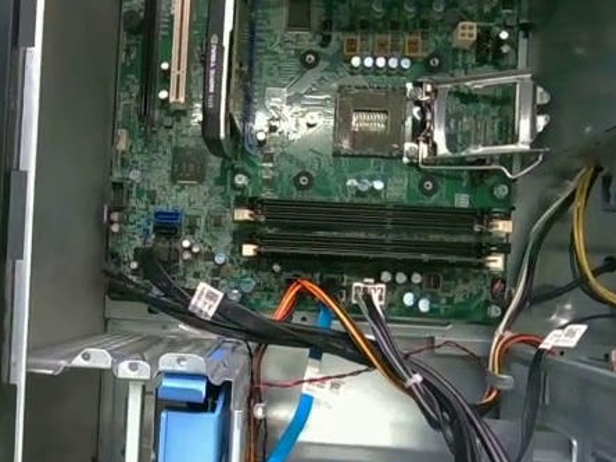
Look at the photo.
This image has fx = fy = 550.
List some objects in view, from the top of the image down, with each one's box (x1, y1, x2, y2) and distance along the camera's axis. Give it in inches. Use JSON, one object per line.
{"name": "metal CPU socket bracket", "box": [404, 71, 549, 164], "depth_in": 12.9}
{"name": "black RAM module", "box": [234, 198, 506, 234], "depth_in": 13.0}
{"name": "black RAM module", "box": [241, 232, 508, 271], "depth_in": 12.5}
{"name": "black cable bundle", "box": [105, 251, 365, 363], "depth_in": 10.8}
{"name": "blue plastic latch", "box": [157, 373, 207, 404], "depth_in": 7.7}

